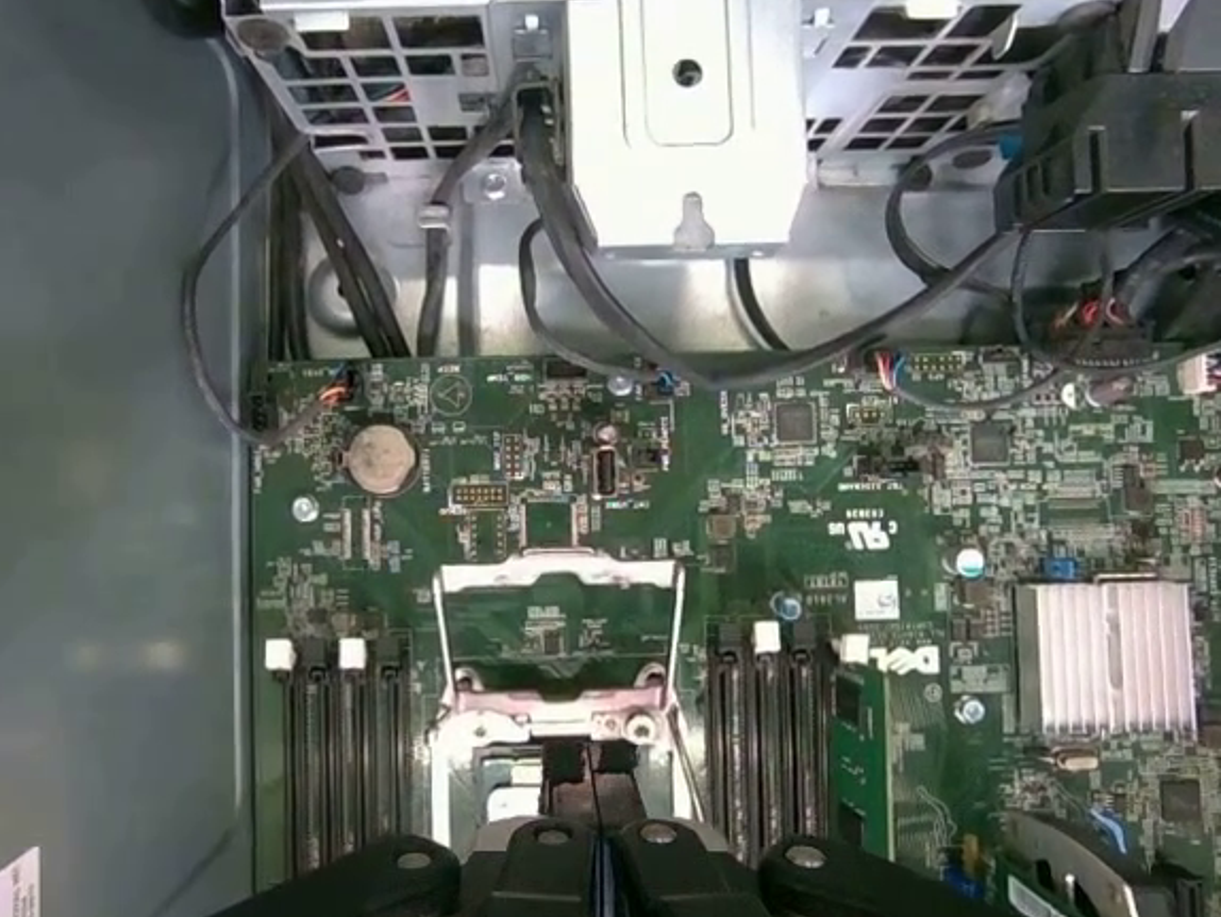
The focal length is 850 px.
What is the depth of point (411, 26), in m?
0.185
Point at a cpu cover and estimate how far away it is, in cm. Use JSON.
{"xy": [558, 569], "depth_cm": 24.9}
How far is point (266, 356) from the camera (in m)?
0.263
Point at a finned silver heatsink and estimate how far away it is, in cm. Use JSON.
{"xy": [1105, 654], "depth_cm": 23.6}
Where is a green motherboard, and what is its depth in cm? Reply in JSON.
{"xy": [498, 441], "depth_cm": 25.1}
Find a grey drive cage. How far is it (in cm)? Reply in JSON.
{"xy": [690, 75], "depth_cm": 17.7}
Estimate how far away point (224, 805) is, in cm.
23.1
